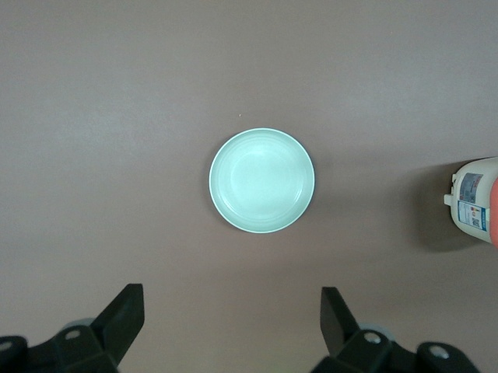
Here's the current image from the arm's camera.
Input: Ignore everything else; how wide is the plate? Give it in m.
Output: 0.184 m
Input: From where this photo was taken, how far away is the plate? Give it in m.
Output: 0.548 m
